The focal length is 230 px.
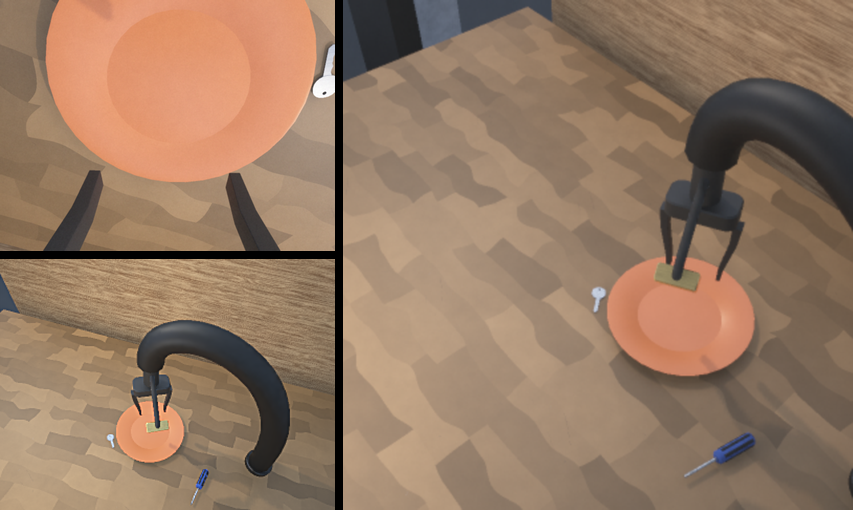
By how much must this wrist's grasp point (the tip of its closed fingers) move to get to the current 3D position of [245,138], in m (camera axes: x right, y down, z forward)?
(0.088, -0.018, 0.118)

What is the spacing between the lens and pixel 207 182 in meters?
0.31

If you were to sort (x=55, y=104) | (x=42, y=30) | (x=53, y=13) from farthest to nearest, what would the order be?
(x=55, y=104)
(x=42, y=30)
(x=53, y=13)

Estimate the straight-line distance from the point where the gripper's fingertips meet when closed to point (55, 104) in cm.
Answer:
17.6

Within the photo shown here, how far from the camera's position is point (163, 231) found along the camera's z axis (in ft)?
1.25

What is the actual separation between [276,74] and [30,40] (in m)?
0.23

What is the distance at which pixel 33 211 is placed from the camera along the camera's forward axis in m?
0.36

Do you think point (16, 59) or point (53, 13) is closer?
point (53, 13)

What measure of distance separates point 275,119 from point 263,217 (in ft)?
0.62

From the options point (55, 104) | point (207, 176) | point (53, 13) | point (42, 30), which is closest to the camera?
point (53, 13)

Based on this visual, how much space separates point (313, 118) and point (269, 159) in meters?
0.07

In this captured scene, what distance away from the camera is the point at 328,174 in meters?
0.30

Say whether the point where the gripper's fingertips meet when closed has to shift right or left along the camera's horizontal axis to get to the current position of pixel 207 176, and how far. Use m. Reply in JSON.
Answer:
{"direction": "right", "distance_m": 0.050}

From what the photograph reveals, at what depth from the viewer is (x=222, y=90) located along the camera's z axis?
23.2 cm

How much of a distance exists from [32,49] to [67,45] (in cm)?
4.4

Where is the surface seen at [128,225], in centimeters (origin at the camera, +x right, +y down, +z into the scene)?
(-6.3, 16.2, 37.5)

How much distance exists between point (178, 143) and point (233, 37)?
0.13 meters

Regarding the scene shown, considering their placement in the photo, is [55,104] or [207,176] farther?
[207,176]

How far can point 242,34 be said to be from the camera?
0.657 feet

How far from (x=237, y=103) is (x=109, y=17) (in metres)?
0.15

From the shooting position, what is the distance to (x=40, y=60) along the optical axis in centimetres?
22.5

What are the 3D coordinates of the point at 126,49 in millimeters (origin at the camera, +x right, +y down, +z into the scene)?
(-38, -69, 212)

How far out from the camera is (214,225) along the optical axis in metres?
0.37

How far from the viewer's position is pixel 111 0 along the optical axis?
0.604 ft

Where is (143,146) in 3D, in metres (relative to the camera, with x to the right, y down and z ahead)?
(-0.028, 0.025, 0.271)

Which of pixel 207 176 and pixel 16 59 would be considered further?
pixel 207 176
